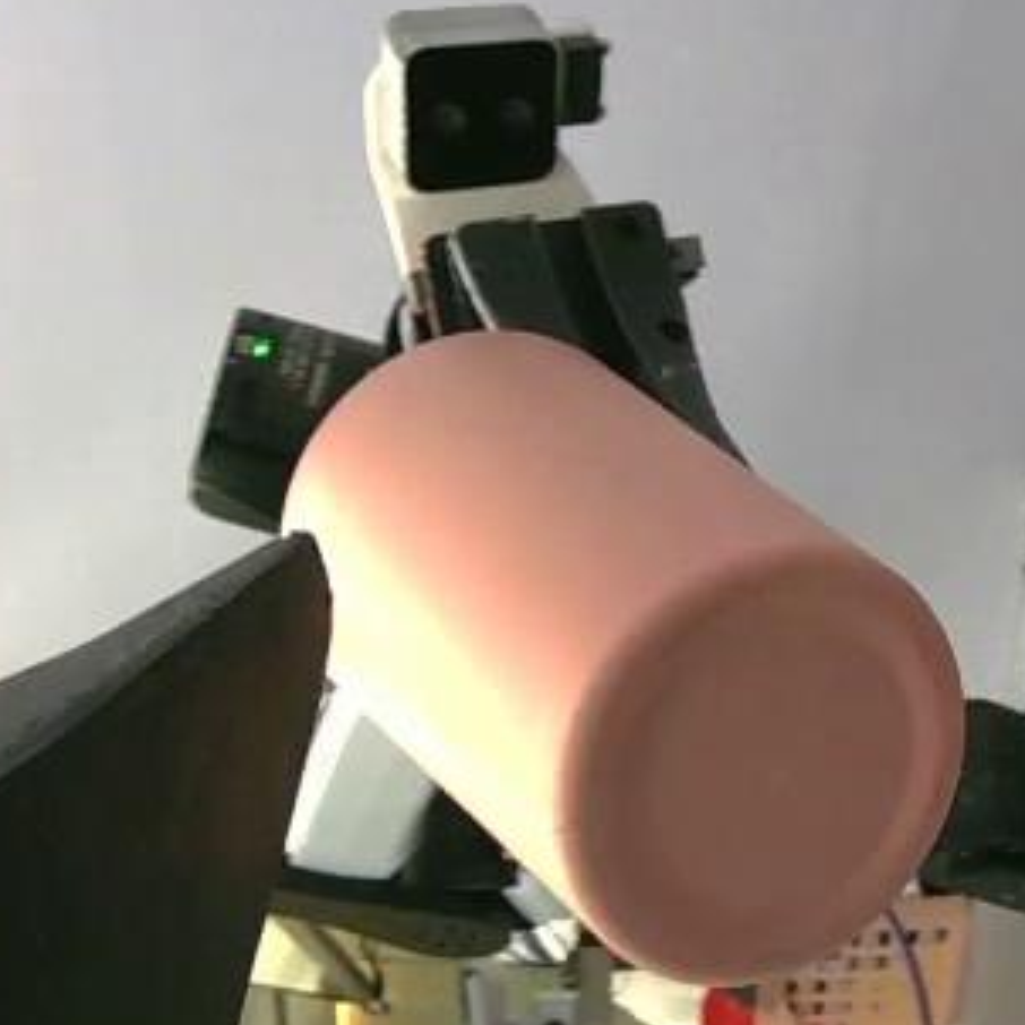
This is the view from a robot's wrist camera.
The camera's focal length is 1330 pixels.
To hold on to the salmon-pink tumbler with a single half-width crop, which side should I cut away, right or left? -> left
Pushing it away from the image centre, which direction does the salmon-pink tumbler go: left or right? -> right
